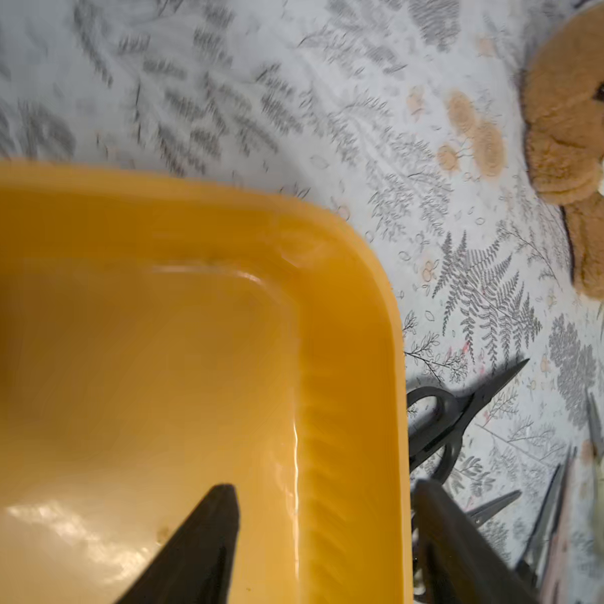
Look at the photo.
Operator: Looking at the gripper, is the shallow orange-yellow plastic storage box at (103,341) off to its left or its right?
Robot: left
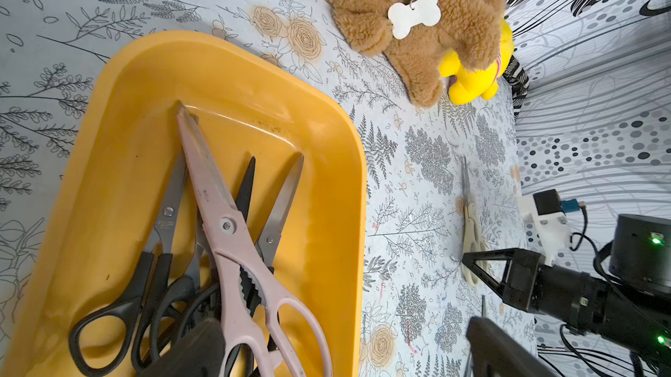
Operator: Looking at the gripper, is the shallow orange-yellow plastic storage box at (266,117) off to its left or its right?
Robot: left
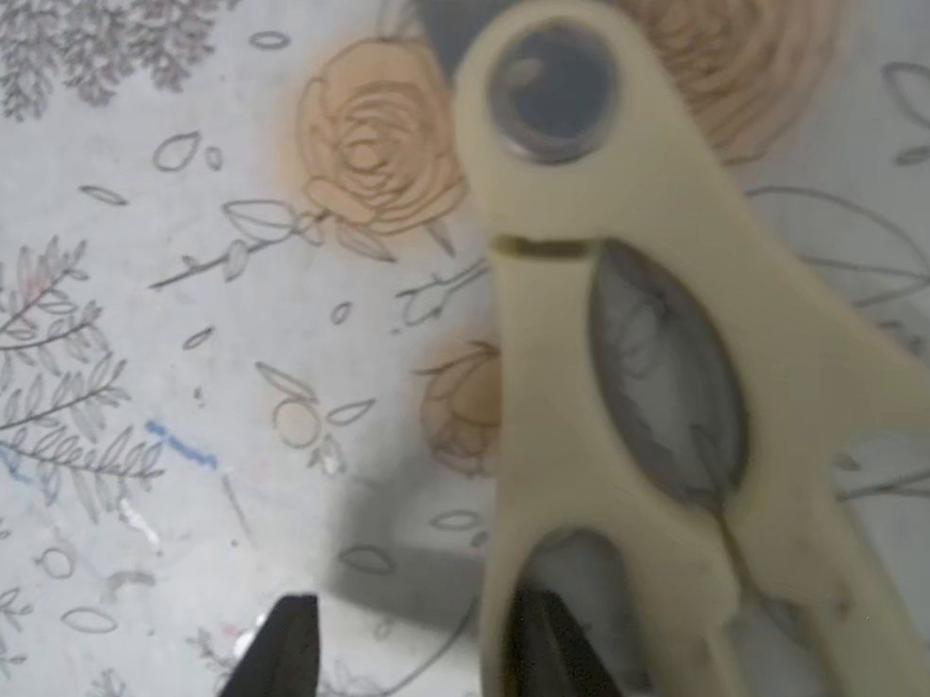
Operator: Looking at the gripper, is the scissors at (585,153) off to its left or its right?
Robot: right
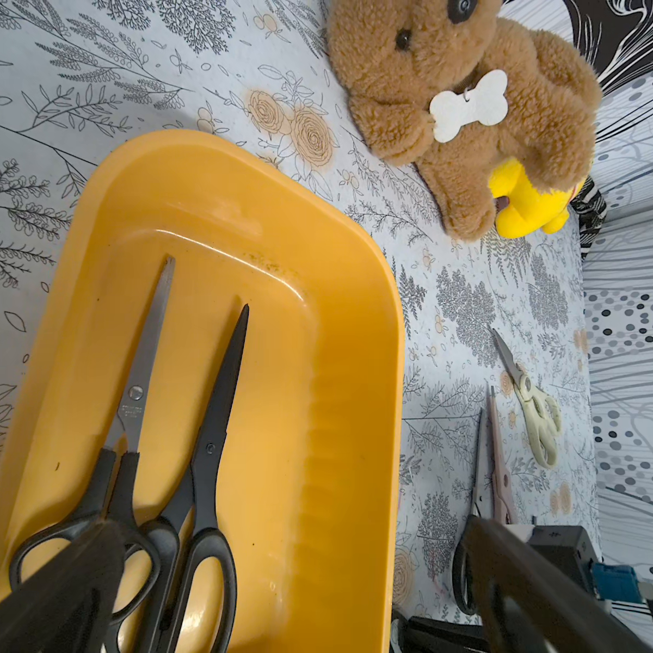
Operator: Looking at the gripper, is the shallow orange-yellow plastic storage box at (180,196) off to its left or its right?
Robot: left
